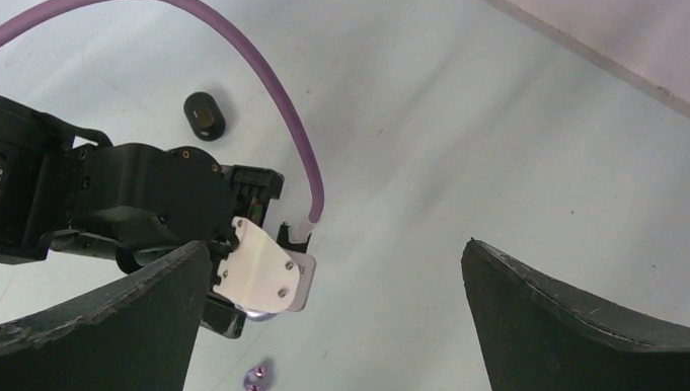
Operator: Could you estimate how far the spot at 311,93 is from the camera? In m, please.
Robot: 0.540
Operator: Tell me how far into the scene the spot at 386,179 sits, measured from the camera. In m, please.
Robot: 0.499
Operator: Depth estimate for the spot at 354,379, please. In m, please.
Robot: 0.430
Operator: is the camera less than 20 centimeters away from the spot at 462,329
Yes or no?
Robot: no
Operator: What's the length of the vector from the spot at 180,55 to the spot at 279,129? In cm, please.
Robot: 17.6
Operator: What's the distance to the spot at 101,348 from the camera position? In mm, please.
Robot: 80
